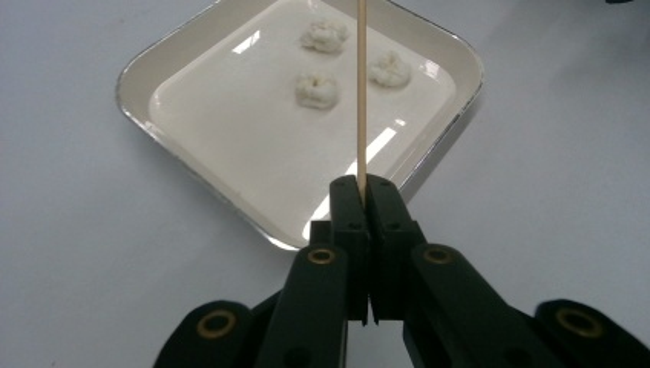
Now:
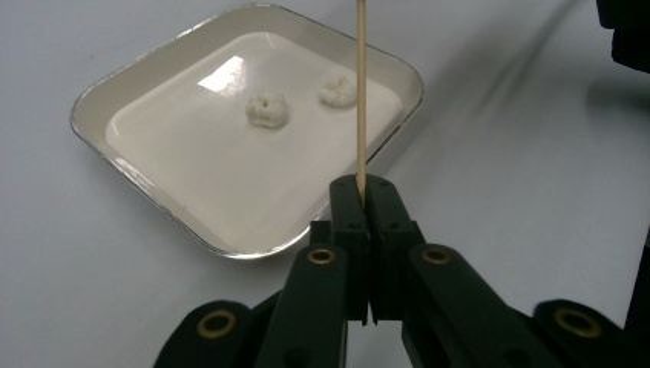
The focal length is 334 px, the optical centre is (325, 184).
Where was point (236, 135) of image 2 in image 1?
[285, 116]
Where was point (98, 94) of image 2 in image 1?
[140, 68]
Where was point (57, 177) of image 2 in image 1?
[106, 157]
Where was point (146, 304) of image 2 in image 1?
[210, 291]
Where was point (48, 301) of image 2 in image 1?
[116, 285]
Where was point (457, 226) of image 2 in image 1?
[512, 220]
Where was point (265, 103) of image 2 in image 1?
[315, 82]
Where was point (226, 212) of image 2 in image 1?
[281, 200]
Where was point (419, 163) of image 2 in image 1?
[473, 152]
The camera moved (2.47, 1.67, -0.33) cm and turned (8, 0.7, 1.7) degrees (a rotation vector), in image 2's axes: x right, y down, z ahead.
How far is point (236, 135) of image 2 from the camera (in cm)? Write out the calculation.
In image 1: (285, 116)
Lens distortion: small
Without the rotation = (285, 116) rotated by (-8, -0.7, -1.7) degrees = (280, 165)
Disparity in x = 280 - 236 = 44 px
Pixels from centre = 280 - 325 = -45 px
Depth = (focal length · move right - pixels from centre · move ahead) / disparity = (334 · 2.47 - (-45) · (-0.33)) / 44 = (824.98 - 14.85) / 44 = 810.13 / 44 = 18.4 cm
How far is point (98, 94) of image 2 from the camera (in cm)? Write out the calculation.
In image 1: (140, 68)
Lens distortion: small
Without the rotation = (140, 68) rotated by (-8, -0.7, -1.7) degrees = (139, 123)
Disparity in x = 139 - 98 = 41 px
Pixels from centre = 139 - 325 = -186 px
Depth = (focal length · move right - pixels from centre · move ahead) / disparity = (334 · 2.47 - (-186) · (-0.33)) / 41 = (824.98 - 61.38) / 41 = 763.6 / 41 = 18.6 cm
